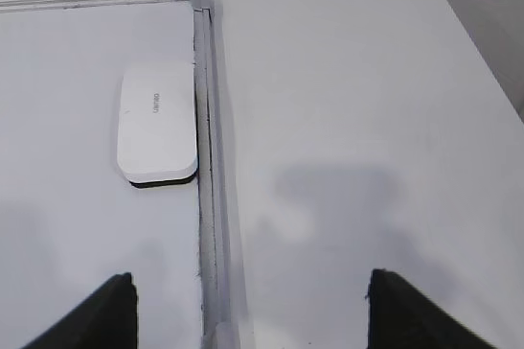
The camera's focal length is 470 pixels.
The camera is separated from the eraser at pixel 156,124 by 38.1 centimeters.
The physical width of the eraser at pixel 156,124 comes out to 6.3 centimeters.
